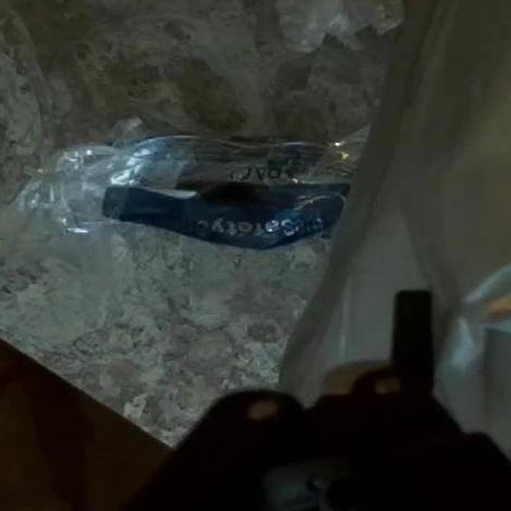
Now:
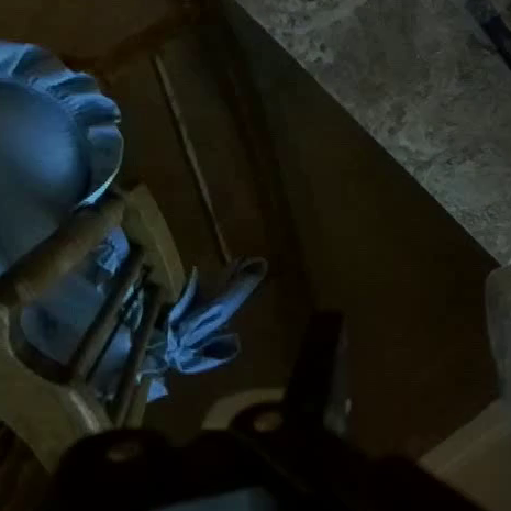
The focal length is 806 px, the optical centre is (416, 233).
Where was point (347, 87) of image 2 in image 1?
out of view
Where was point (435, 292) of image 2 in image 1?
hidden
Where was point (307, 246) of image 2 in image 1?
hidden
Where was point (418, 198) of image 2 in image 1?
hidden
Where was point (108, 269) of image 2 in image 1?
out of view
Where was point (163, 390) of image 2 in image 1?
out of view
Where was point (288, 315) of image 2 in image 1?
[44, 419]
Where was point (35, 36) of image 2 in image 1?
out of view
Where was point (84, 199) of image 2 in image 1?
out of view
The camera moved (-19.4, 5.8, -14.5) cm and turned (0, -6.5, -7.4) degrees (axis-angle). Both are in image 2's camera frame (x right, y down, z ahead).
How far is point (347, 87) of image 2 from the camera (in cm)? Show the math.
Match in image 1: out of view, so can't triangulate
Depth by eye ≈ 58.8 cm
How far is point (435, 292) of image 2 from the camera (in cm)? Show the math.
Match in image 1: hidden, so can't triangulate
Depth by eye ≈ 123.9 cm
